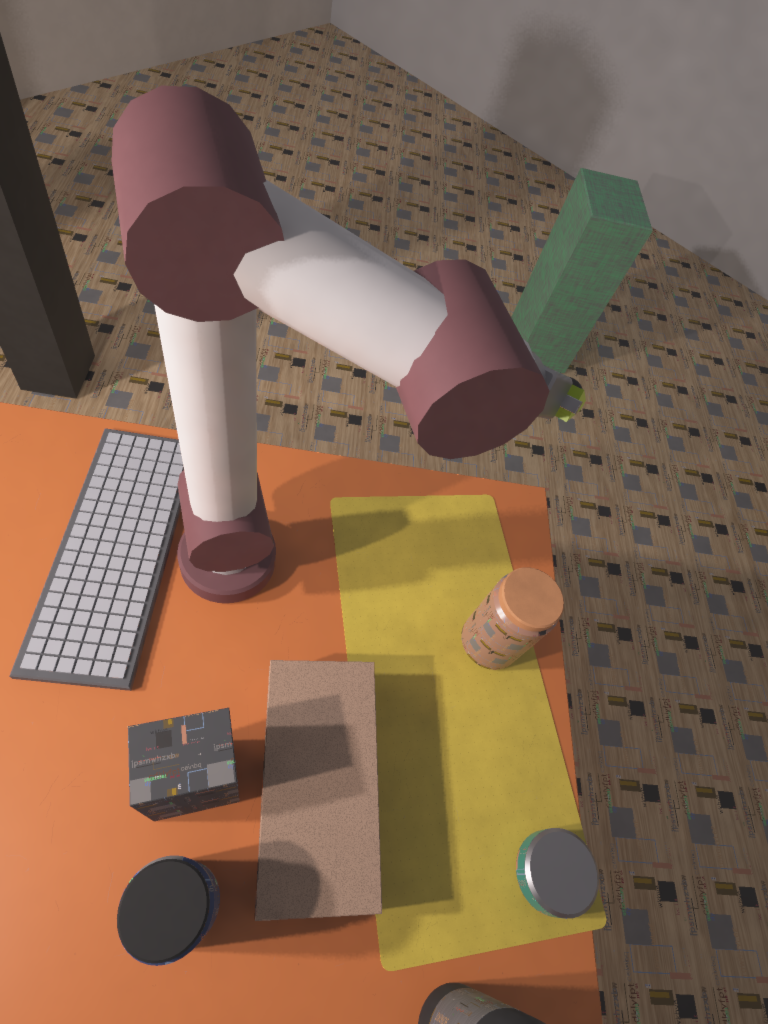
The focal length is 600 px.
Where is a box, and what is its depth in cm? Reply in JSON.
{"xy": [319, 793], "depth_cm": 62.0}
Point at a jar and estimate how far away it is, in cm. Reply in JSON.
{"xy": [167, 909], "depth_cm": 48.5}
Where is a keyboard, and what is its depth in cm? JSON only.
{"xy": [107, 567], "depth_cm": 75.8}
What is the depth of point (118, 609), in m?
0.730
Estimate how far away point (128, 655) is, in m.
0.705
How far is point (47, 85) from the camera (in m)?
2.427
